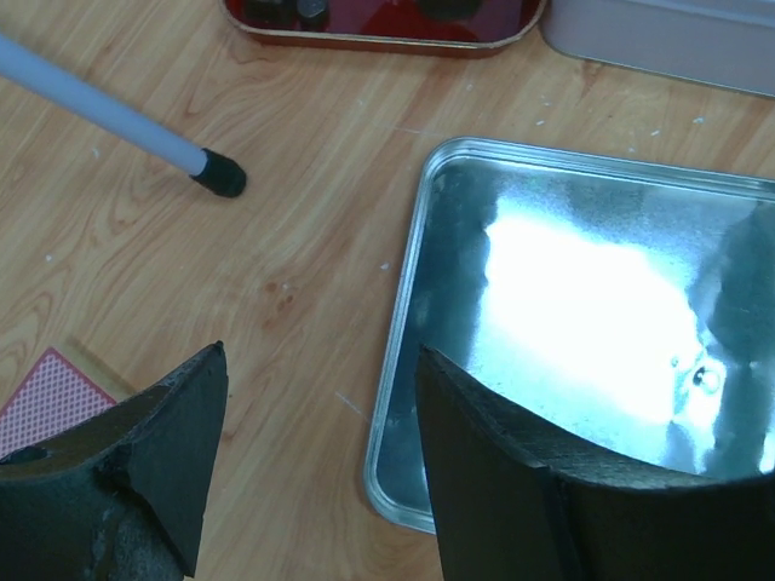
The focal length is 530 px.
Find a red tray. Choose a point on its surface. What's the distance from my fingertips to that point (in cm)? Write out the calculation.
Where the fingertips would meet: pixel (320, 357), depth ≈ 14.9 cm
Red tray: pixel (374, 24), depth ≈ 27.9 cm
Forward = object depth - fingertip depth = 27.9 - 14.9 = 13.0 cm
Right of the fingertips ≈ 2.8 cm
Down from the fingertips ≈ -16.3 cm
Straight-line distance = √(forward² + right² + down²) = √(13.0² + 2.8² + (-16.3)²) = 21.0 cm
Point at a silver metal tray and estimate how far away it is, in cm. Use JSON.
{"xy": [616, 281], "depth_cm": 24.5}
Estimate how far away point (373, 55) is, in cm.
28.0
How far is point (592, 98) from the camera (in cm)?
26.2
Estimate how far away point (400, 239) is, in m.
0.263
